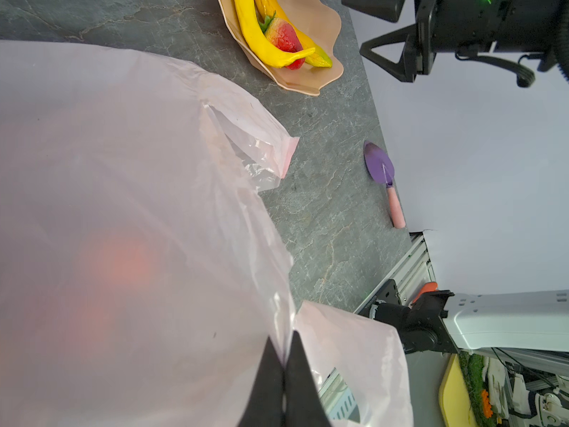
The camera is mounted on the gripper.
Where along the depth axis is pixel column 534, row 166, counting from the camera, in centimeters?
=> around 50.3 cm
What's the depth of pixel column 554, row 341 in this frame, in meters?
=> around 0.278 m
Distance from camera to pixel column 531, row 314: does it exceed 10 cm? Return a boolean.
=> true
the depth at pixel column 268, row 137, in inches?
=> around 10.2 in
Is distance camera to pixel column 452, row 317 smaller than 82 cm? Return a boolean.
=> true
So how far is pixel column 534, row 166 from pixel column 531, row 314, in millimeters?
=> around 373 mm
